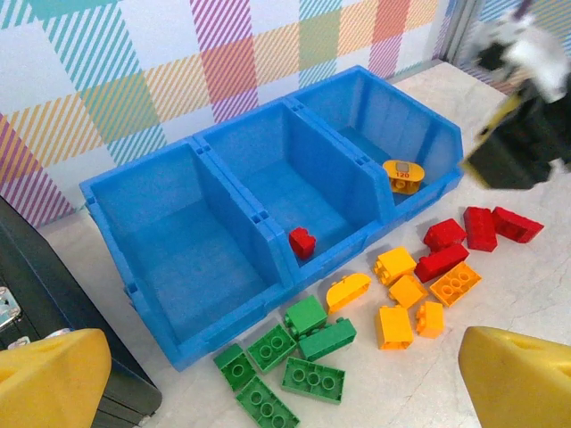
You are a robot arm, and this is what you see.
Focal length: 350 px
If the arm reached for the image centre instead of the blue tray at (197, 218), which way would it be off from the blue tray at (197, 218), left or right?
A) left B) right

B

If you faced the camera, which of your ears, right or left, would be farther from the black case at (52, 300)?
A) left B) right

A

